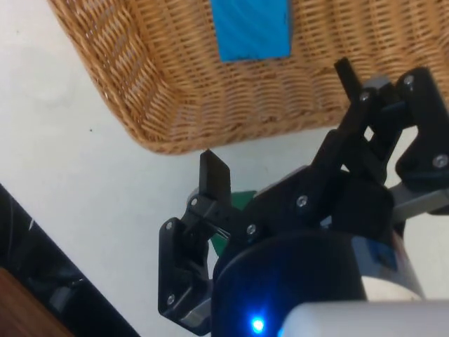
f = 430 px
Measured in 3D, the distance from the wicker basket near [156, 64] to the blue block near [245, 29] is 4.6in.
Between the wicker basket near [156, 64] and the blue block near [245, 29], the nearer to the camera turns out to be the blue block.
